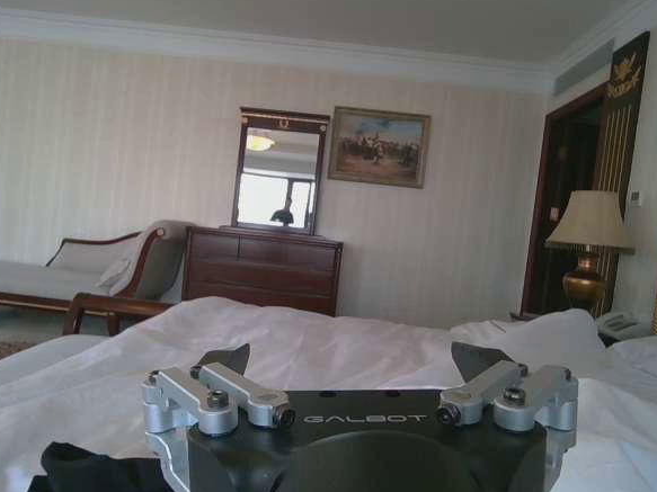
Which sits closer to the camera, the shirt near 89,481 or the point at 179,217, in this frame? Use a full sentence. In the comparison between the shirt near 89,481 and the point at 179,217, the closer to the camera is the shirt near 89,481.
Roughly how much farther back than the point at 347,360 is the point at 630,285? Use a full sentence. Along the optical axis, the point at 630,285 is offset behind the point at 347,360 by 4 feet.
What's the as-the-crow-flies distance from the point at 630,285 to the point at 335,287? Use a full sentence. From the point at 630,285 to the point at 335,287 it is 6 feet.
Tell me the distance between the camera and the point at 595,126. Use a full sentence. Looking through the camera, the point at 595,126 is about 10 feet away.
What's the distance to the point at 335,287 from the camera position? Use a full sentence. In this image, the depth of the point at 335,287 is roughly 11 feet.
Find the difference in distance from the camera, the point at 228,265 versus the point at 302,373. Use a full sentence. Behind the point at 302,373, at a greater camera distance, sits the point at 228,265, by 7 feet.
